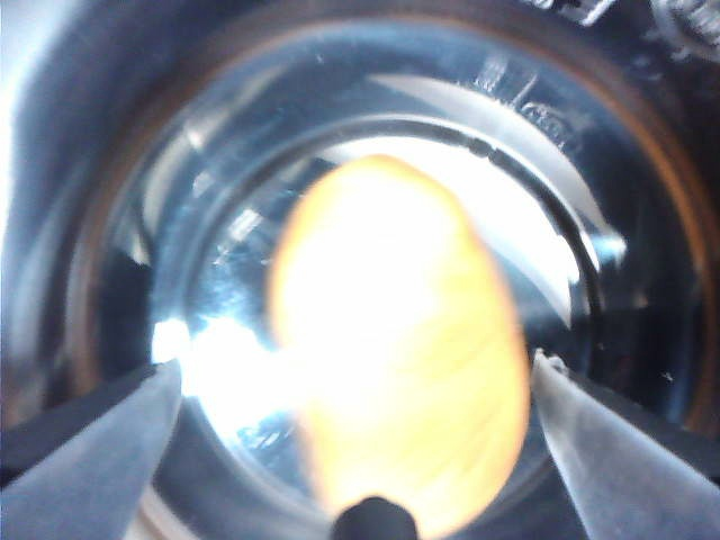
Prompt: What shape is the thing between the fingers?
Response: It is a rounded, elongated oval.

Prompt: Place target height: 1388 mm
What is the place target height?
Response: 1388 mm

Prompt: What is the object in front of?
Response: It is in front of a shiny, round, metallic-looking surface with circular rims.

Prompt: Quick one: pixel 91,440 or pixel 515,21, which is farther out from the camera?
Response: Probably pixel 515,21.

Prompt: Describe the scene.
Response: A bright, overexposed yellow-orange oval object is seen close up between two gripper fingers. Behind it is a shiny, round, metallic-looking container or surface with strong reflections.

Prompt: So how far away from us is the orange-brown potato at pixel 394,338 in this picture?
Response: Looks like 10.8 centimetres.

